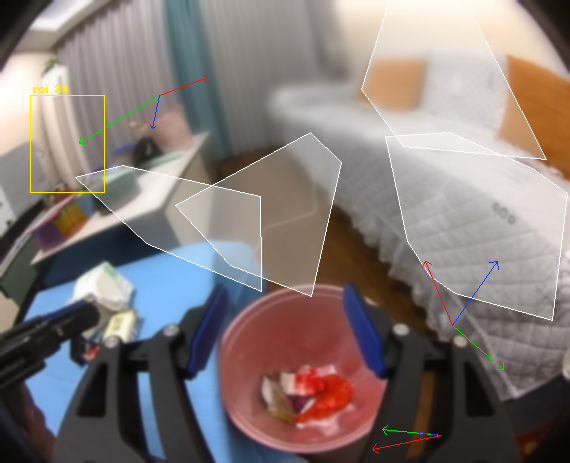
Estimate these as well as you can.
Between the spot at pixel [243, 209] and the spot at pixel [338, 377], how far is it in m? 0.978 m
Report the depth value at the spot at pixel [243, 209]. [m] 1.188 m
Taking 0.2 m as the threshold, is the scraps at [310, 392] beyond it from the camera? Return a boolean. true
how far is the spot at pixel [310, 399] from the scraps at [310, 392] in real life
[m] 0.028 m
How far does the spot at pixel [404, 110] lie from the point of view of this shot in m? 0.913 m
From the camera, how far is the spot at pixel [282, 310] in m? 0.346 m
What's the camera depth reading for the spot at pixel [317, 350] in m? 0.418 m
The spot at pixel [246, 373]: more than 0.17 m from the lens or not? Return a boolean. true
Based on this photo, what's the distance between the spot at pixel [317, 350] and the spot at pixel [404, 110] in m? 1.189 m
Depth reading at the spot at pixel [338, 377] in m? 0.389 m
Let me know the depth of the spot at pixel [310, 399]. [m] 0.392 m
